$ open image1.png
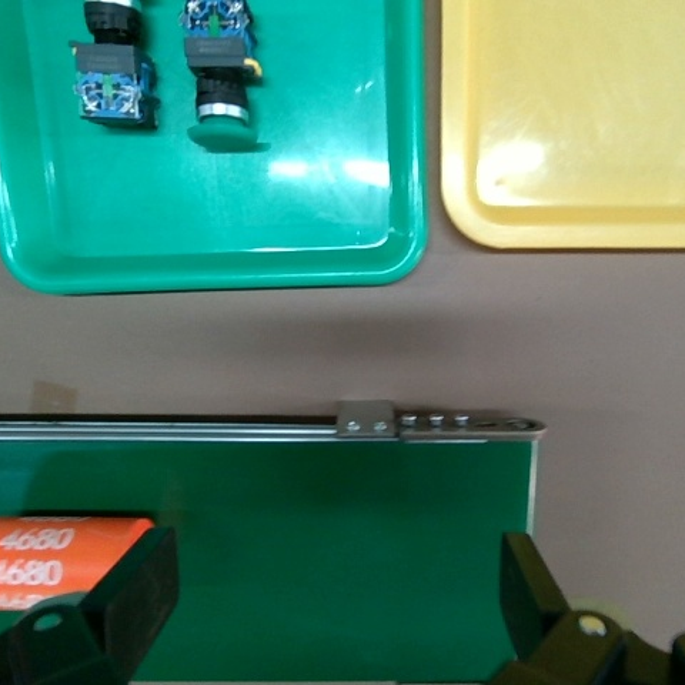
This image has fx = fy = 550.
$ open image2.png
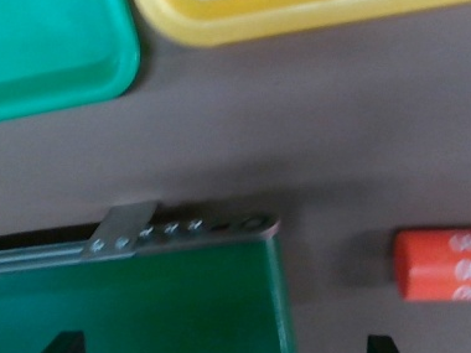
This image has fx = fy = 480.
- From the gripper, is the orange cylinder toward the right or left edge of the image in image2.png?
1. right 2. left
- 1
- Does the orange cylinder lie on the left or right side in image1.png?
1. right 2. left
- 2
